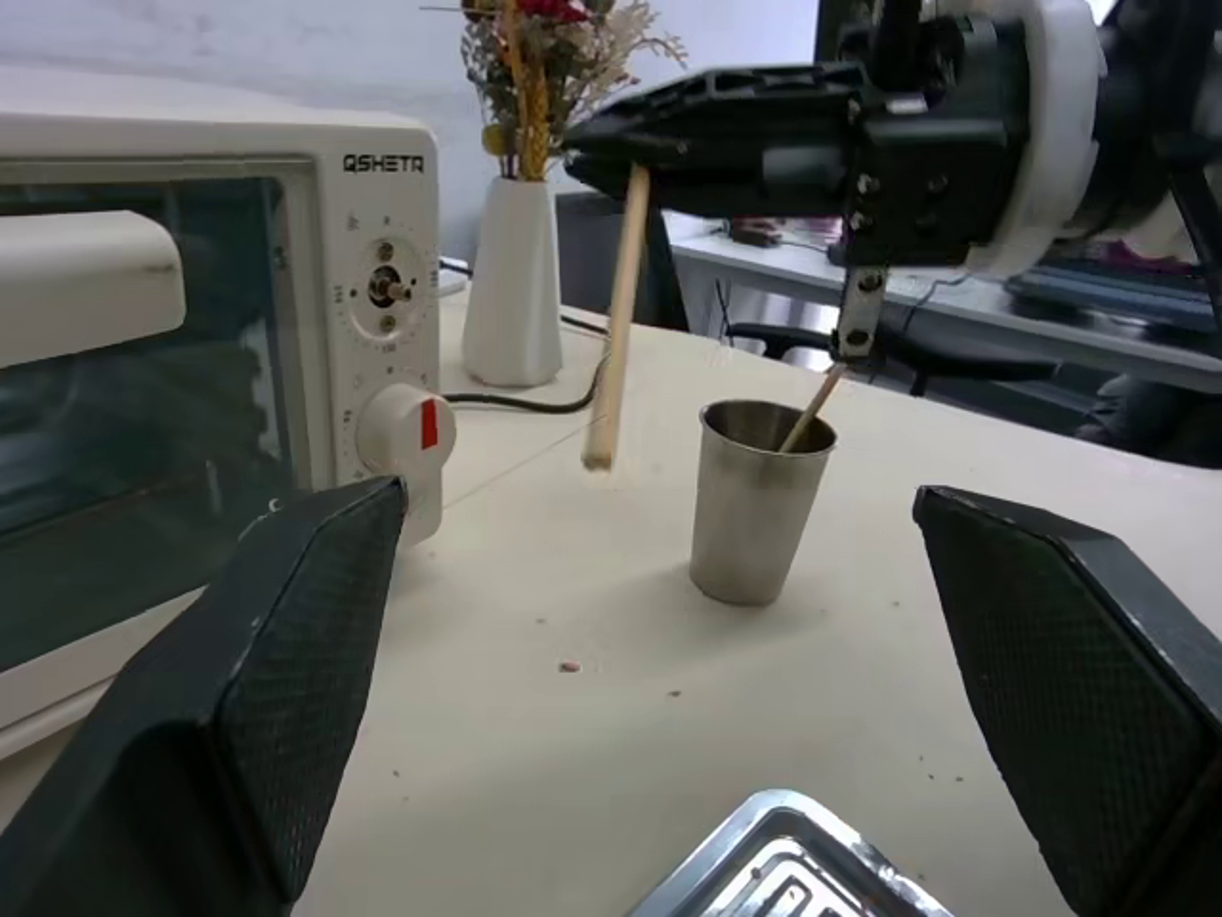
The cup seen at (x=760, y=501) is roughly 5 cm across.
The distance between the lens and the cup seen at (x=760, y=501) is 34 cm.
